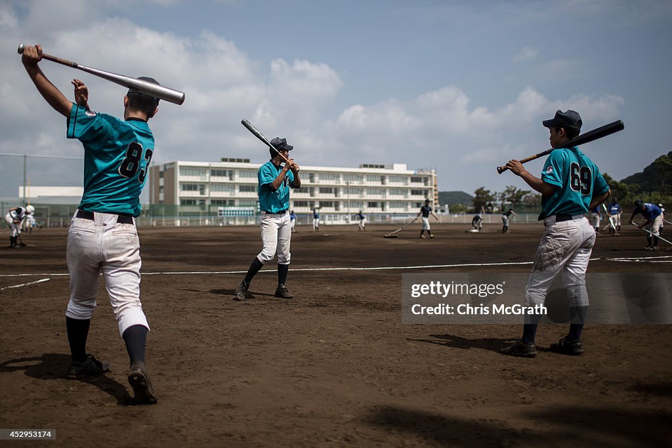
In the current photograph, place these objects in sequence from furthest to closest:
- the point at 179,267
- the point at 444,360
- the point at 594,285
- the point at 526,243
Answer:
the point at 526,243, the point at 179,267, the point at 594,285, the point at 444,360

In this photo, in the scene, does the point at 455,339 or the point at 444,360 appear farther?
the point at 455,339

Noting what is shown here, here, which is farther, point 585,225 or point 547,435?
point 585,225

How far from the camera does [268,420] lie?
10.7 ft

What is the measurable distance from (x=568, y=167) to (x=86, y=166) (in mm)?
3962

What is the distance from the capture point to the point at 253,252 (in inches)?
766

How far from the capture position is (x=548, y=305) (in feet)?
23.6

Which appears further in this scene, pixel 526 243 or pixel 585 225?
pixel 526 243

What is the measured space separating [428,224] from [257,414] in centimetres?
2863

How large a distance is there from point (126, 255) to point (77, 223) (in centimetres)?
39

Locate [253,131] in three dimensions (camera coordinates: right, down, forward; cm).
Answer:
(-124, -140, 807)

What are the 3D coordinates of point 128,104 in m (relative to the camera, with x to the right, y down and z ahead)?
(-1.58, -0.91, 4.07)

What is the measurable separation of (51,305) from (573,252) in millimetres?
6595

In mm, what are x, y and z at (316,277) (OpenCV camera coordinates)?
(-398, 1093, 10984)

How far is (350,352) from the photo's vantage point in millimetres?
4852

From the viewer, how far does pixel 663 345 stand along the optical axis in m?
5.07

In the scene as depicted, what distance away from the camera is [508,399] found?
364 cm

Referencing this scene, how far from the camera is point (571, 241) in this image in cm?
467

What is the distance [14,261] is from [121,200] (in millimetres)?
13891

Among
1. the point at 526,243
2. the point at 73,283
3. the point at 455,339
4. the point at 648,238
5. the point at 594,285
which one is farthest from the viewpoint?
the point at 526,243

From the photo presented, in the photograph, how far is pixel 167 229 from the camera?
53312mm

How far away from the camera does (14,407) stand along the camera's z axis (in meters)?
3.42

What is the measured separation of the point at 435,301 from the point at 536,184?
3.45 metres
